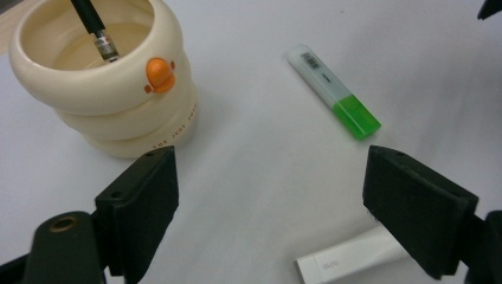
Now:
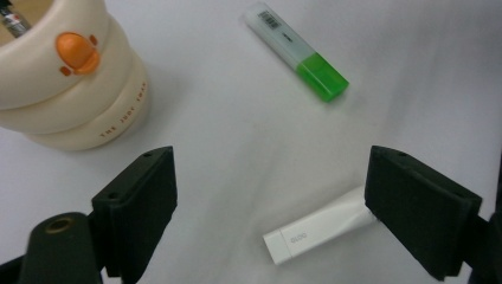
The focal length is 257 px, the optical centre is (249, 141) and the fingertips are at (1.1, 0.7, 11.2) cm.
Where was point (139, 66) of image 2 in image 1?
[193, 90]
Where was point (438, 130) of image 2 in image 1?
[463, 177]
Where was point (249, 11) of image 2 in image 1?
[292, 50]
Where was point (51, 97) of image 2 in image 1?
[127, 109]
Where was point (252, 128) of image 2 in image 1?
[288, 156]
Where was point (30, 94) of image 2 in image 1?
[113, 105]
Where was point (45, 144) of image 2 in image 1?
[101, 149]
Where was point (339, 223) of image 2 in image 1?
[369, 255]
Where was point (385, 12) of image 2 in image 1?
[414, 64]
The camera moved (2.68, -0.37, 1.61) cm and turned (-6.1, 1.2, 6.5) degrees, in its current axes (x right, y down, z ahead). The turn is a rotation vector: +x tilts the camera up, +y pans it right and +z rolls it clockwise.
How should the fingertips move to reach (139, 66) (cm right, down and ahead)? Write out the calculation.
Same point in image 1: (193, 90)
Lens distortion: small
Corrected for the turn = (193, 90) rotated by (6.1, -1.2, -6.5) degrees = (179, 68)
Parallax in x = 179 − 139 = 40 px
Pixels from centre = 179 − 249 = -70 px
Depth = (focal length × move right − pixels from centre × move ahead) ÷ parallax = (257 × 2.68 − (-70) × 1.61) ÷ 40 = (688.76 − (-112.7)) ÷ 40 = 801.46 ÷ 40 = 20.0 cm
Right of the camera = (x − centre x) × depth ÷ focal length = (139 − 249) × 20.0 ÷ 257 = -8.6 cm
Down from the camera = (y − centre y) × depth ÷ focal length = (66 − 141) × 20.0 ÷ 257 = -5.8 cm
Offset = (right, down, depth) − fingertips = (-8.6, -5.8, 20.0) − (1.1, 0.7, 11.2) = (-9.7, -6.5, 8.8) cm
Between the fingers? no
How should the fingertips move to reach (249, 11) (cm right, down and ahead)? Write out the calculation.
Same point in image 1: (292, 50)
Lens distortion: small
Corrected for the turn = (292, 50) rotated by (6.1, -1.2, -6.5) degrees = (276, 14)
Parallax in x = 276 − 249 = 27 px
Pixels from centre = 276 − 249 = 27 px
Depth = (focal length × move right − pixels from centre × move ahead) ÷ parallax = (257 × 2.68 − 27 × 1.61) ÷ 27 = (688.76 − 43.47) ÷ 27 = 645.29 ÷ 27 = 23.9 cm
Right of the camera = (x − centre x) × depth ÷ focal length = (249 − 249) × 23.9 ÷ 257 = 0.0 cm
Down from the camera = (y − centre y) × depth ÷ focal length = (11 − 141) × 23.9 ÷ 257 = -12.1 cm
Offset = (right, down, depth) − fingertips = (0.0, -12.1, 23.9) − (1.1, 0.7, 11.2) = (-1.1, -12.8, 12.7) cm
Between the fingers? no
